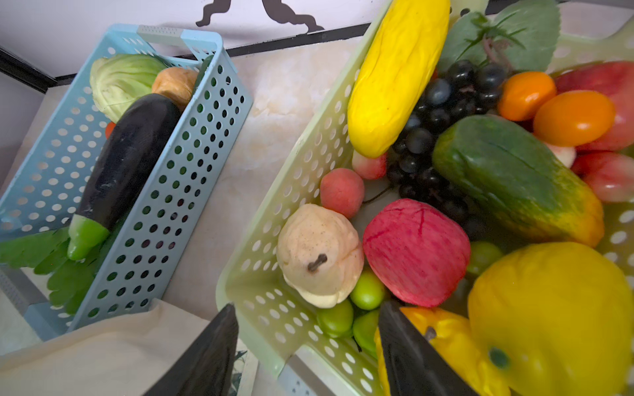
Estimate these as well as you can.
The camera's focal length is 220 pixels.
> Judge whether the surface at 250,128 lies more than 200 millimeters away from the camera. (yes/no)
yes
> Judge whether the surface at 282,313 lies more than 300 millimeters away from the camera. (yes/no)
no
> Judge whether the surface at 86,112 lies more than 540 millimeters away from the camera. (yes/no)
no
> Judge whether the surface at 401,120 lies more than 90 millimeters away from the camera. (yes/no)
yes
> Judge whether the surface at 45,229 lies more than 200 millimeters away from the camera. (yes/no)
yes
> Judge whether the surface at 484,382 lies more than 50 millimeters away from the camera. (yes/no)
yes
